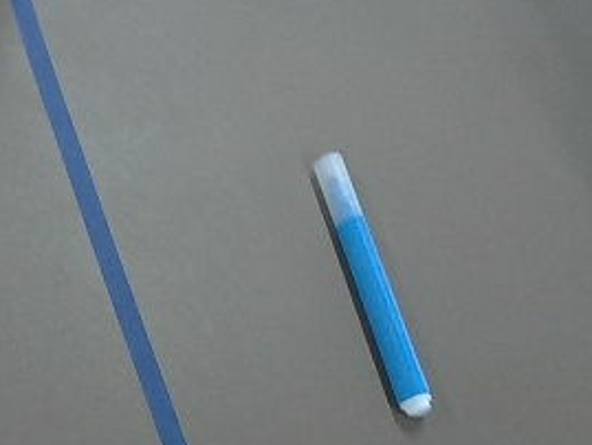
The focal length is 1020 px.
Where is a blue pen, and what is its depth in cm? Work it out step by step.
Location: (355, 239)
Endpoints: (325, 154), (420, 415)
Apparent size = √((420 - 325)² + (415 - 154)²) = 278 px
True size ≈ 13.7 cm
Distance from the camera = focal length × true size / apparent size = 1020 × 13.7 / 278 = 50.3 cm
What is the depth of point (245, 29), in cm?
53.7
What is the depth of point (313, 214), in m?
0.500
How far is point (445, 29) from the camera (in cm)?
59.2
